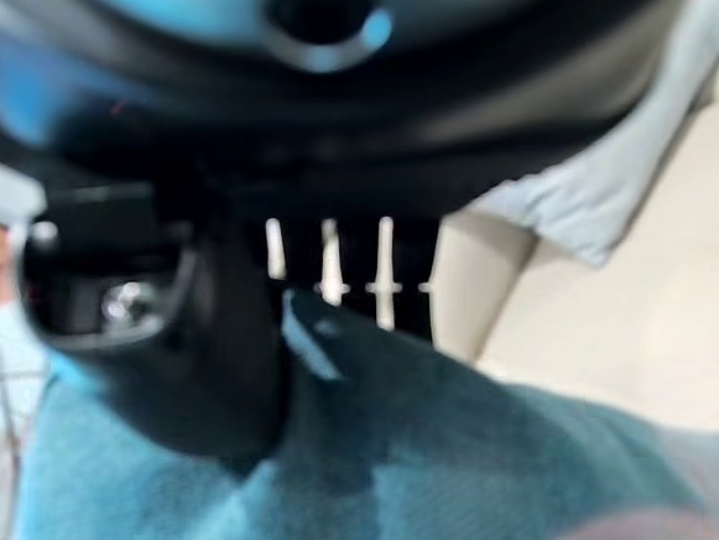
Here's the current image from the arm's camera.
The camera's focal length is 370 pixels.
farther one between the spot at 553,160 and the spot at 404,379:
spot at 404,379
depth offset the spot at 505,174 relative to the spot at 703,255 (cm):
-34.4
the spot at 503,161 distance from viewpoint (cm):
6.6
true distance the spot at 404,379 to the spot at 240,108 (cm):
6.7
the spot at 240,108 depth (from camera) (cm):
5.1
